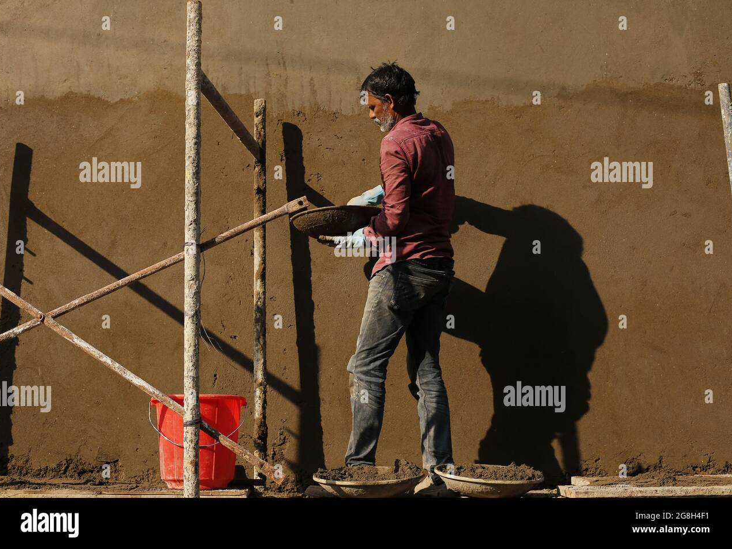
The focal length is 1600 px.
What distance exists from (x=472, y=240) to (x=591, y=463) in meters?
1.44

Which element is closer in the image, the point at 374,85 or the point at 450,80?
the point at 374,85

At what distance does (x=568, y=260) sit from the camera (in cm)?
924

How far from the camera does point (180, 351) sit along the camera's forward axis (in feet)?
30.5

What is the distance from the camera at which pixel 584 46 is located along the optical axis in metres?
9.44

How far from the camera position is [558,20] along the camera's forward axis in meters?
9.47

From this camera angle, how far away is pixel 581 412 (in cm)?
904

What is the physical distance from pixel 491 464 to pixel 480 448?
0.27 m

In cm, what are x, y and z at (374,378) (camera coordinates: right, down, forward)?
(4, 49, 758)

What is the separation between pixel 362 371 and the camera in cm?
762

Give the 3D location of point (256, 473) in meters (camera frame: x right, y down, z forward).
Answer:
(-0.61, 1.11, 8.96)

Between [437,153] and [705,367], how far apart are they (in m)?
2.25

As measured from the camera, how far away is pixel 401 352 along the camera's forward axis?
917 cm

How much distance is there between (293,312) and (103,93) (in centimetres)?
179

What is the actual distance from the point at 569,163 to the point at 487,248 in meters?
0.70

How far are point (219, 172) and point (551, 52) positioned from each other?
81.9 inches

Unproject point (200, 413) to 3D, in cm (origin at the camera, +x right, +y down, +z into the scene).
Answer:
(-80, 67, 774)

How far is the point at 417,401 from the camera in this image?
28.9ft

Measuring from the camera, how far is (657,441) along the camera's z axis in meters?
8.98
